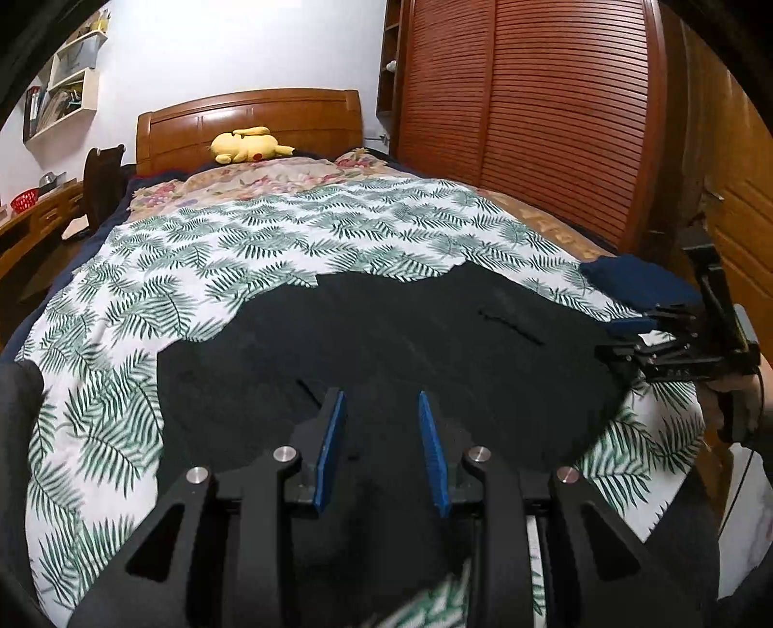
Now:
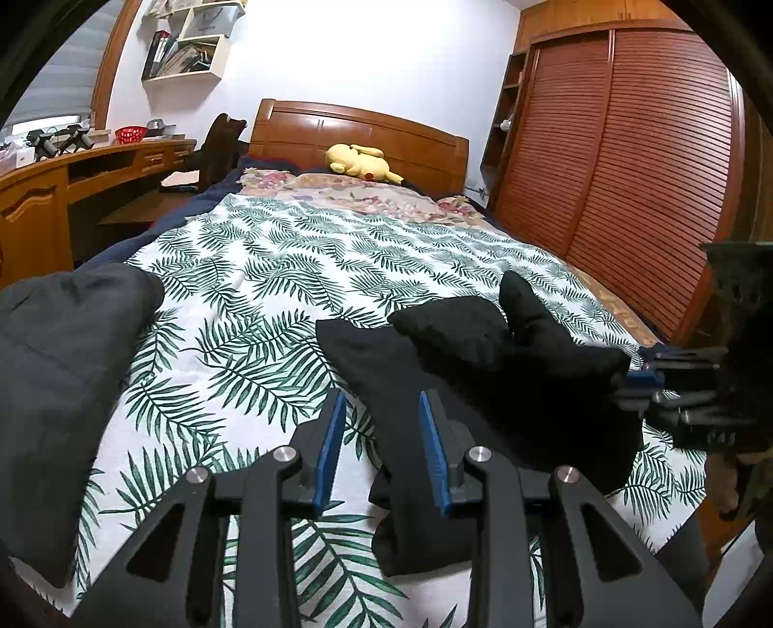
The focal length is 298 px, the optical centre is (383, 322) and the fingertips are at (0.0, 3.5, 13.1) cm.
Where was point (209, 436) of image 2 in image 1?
[76, 514]
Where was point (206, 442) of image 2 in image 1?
[75, 520]
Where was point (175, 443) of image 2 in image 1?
[60, 525]
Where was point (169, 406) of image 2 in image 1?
[53, 490]
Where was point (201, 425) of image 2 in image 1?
[71, 504]
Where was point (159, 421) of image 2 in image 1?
[49, 506]
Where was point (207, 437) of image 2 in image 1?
[75, 515]
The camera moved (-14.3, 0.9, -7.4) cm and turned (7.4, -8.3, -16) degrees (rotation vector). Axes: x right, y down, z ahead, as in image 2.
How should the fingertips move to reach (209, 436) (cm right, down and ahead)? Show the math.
Same point in image 1: (76, 514)
Lens distortion: too large to triangulate
Depth ≈ 19.4 cm
Right of the camera ≈ -13.8 cm
Down from the camera ≈ 9.1 cm
Offset = (right, down, depth) − fingertips = (-13.8, 9.1, 19.4) − (0.0, 3.5, 13.1) = (-13.8, 5.6, 6.3) cm
Is that point where the fingertips would close? no
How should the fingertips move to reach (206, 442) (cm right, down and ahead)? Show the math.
Same point in image 1: (75, 520)
Lens distortion: too large to triangulate
Depth ≈ 18.9 cm
Right of the camera ≈ -13.9 cm
Down from the camera ≈ 9.4 cm
Offset = (right, down, depth) − fingertips = (-13.9, 9.4, 18.9) − (0.0, 3.5, 13.1) = (-13.9, 5.9, 5.8) cm
Is that point where the fingertips would close? no
